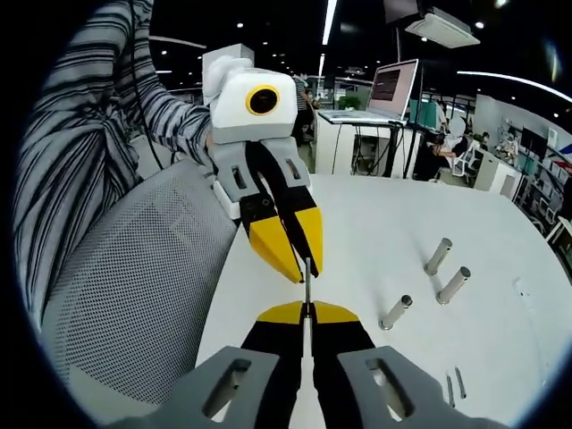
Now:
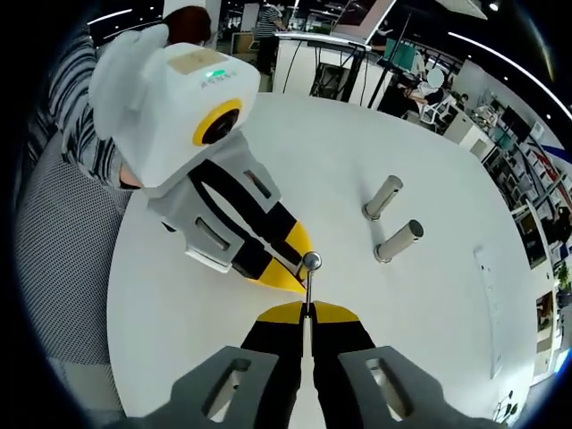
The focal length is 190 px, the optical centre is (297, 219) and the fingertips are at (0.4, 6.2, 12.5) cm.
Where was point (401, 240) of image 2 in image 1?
[455, 283]
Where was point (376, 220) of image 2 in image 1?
[435, 274]
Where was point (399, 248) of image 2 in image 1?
[454, 290]
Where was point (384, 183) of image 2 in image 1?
[439, 246]
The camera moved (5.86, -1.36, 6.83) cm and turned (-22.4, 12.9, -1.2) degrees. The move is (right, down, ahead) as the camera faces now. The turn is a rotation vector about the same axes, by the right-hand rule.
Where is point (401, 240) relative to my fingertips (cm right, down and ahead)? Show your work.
Same point in image 1: (455, 283)
Lens distortion: too large to triangulate
Estimated depth ≈ 16.5 cm
Right of the camera ≈ 10.2 cm
Down from the camera ≈ 2.1 cm
Offset = (right, down, depth) - fingertips = (10.2, 2.1, 16.5) - (0.4, 6.2, 12.5) = (9.8, -4.1, 4.0) cm
Between the fingers? no
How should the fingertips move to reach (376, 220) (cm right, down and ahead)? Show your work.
Same point in image 1: (435, 274)
Lens distortion: too large to triangulate
Estimated depth ≈ 23.0 cm
Right of the camera ≈ 10.2 cm
Down from the camera ≈ 0.2 cm
Offset = (right, down, depth) - fingertips = (10.2, 0.2, 23.0) - (0.4, 6.2, 12.5) = (9.8, -6.0, 10.5) cm
Between the fingers? no
